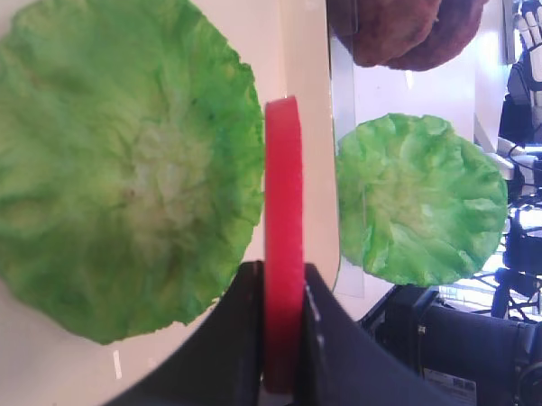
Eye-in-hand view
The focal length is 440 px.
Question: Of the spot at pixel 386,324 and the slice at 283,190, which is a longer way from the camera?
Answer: The spot at pixel 386,324 lies farther out.

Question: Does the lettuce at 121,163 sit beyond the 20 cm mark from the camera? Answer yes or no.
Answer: No.

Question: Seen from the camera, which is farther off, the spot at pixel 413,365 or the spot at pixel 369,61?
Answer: The spot at pixel 413,365, I'd say.

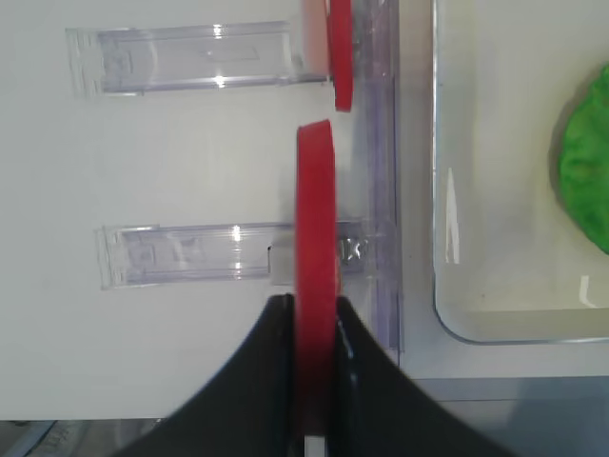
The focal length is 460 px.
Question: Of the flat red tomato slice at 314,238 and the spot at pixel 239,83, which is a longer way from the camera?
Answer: The spot at pixel 239,83 lies farther out.

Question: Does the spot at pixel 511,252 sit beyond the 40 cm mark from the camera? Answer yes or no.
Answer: No.

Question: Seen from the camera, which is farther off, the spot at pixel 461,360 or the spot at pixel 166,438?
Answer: The spot at pixel 461,360, I'd say.

